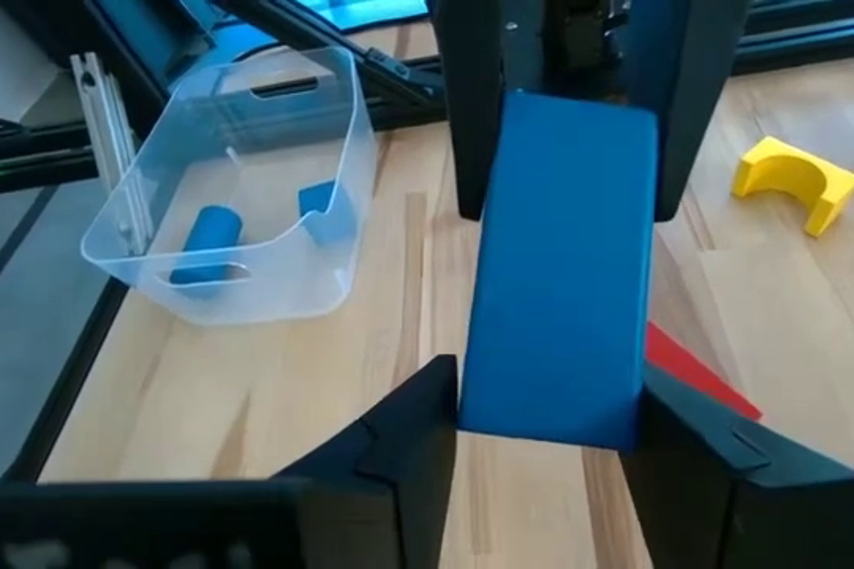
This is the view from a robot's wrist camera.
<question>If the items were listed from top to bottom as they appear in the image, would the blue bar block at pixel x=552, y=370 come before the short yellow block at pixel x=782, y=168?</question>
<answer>No.</answer>
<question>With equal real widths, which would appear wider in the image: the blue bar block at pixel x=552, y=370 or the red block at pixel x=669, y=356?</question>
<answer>The blue bar block.</answer>
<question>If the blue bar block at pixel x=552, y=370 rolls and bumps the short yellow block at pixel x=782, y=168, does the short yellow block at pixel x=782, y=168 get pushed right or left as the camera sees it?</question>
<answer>Right.</answer>
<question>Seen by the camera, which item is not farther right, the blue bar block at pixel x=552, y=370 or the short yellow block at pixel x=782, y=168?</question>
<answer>The blue bar block.</answer>
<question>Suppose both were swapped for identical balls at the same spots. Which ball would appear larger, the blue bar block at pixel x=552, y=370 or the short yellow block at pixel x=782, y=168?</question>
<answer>The blue bar block.</answer>
